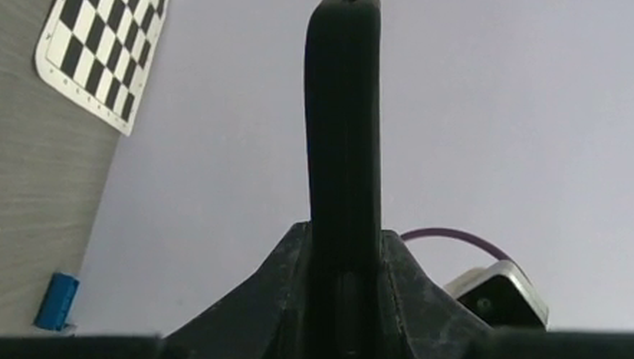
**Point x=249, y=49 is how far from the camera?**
Approx. 889 millimeters.

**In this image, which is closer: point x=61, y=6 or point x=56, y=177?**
Point x=61, y=6.

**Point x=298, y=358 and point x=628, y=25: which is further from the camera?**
Point x=628, y=25.

